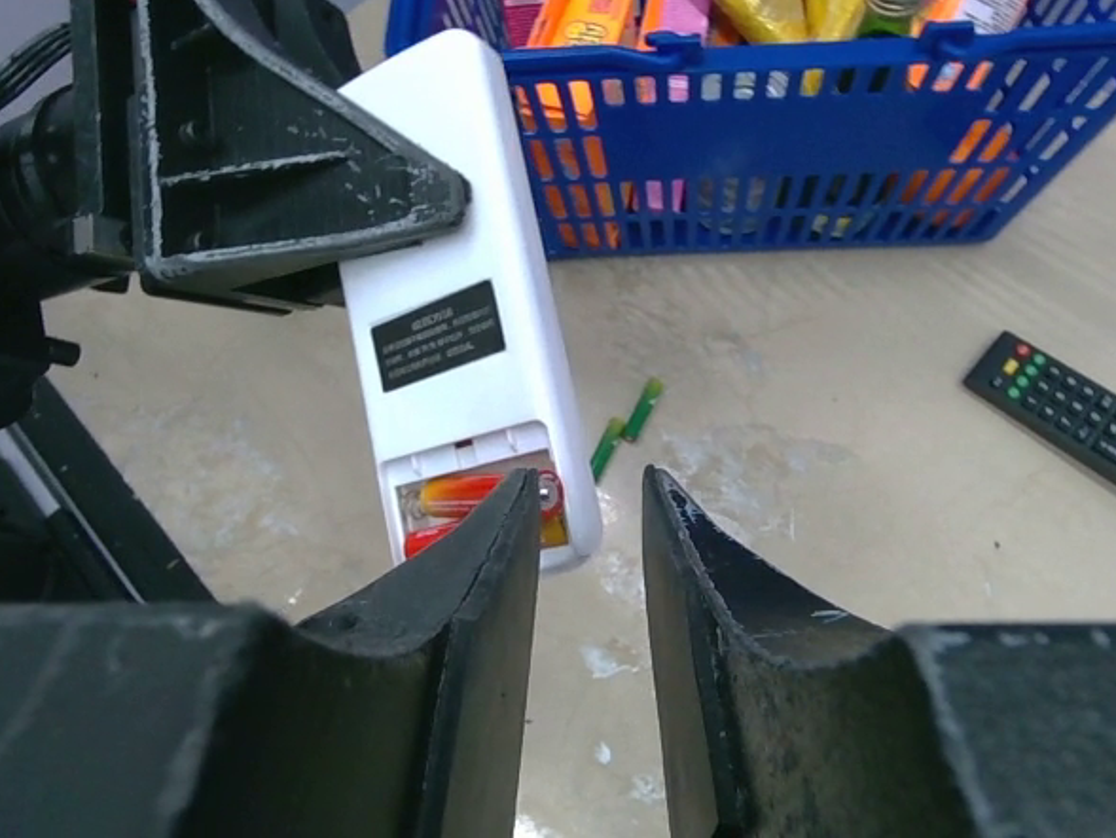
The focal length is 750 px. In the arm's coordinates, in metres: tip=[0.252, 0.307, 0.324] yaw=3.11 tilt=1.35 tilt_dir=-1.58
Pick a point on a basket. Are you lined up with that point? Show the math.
Basket: pixel (864, 156)
Spot straight below the gripper: (595, 510)
Offset right in the picture ≈ 0.136 m
Offset up in the picture ≈ 0.255 m
Picture right, in the arm's axes = (cos(yaw), sin(yaw)) = (cos(3.11), sin(3.11)) = (-1.000, 0.032)
Picture up, in the arm's axes = (-sin(yaw), cos(yaw)) = (-0.032, -1.000)
Move = offset right · picture right + offset up · picture up = 0.136 · (-1.000, 0.032) + 0.255 · (-0.032, -1.000) = (-0.144, -0.251) m
Target = tip + move = (0.252, 0.307) + (-0.144, -0.251) = (0.108, 0.056) m
Length of the move = √((-0.144)² + (-0.251)²) = 0.289 m
Lined up (within 0.02 m)? 0.289 ≥ 0.02, so no
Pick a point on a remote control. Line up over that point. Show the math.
Remote control: pixel (1054, 400)
Spot straight below the gripper: (595, 510)
Offset right in the picture ≈ 0.254 m
Offset up in the picture ≈ 0.149 m
Picture right, in the arm's axes = (cos(yaw), sin(yaw)) = (cos(3.11), sin(3.11)) = (-1.000, 0.032)
Picture up, in the arm's axes = (-sin(yaw), cos(yaw)) = (-0.032, -1.000)
Move = offset right · picture right + offset up · picture up = 0.254 · (-1.000, 0.032) + 0.149 · (-0.032, -1.000) = (-0.259, -0.141) m
Target = tip + move = (0.252, 0.307) + (-0.259, -0.141) = (-0.007, 0.166) m
Length of the move = √((-0.259)² + (-0.141)²) = 0.295 m
Lined up to begin with (within 0.02 m)? 0.295 ≥ 0.02, so no
